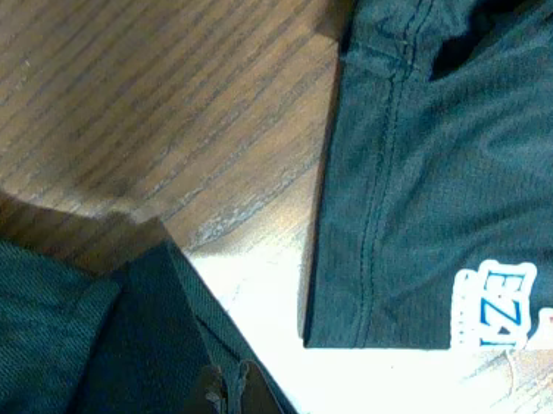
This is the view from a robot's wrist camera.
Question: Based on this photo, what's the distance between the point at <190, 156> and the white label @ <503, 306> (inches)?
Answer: 4.5 inches

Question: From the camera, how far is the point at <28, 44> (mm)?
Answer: 135 millimetres

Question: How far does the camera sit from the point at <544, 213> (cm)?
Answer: 16.2 centimetres

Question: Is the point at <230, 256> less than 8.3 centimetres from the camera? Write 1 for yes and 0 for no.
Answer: 0

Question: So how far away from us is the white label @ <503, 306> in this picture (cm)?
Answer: 16.4 centimetres

